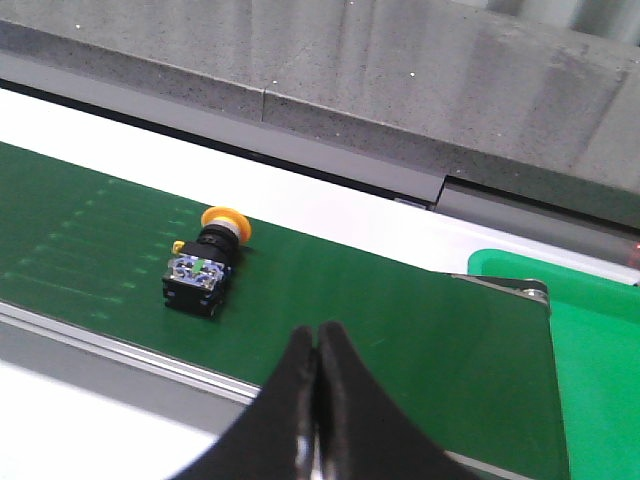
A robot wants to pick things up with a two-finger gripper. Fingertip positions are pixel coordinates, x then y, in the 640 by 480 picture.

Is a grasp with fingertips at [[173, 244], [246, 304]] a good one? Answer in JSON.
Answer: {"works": true}

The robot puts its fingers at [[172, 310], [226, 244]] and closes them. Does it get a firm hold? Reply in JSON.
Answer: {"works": false, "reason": "finger_hits_object"}

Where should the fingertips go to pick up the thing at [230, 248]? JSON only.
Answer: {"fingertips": [[173, 253], [247, 272]]}

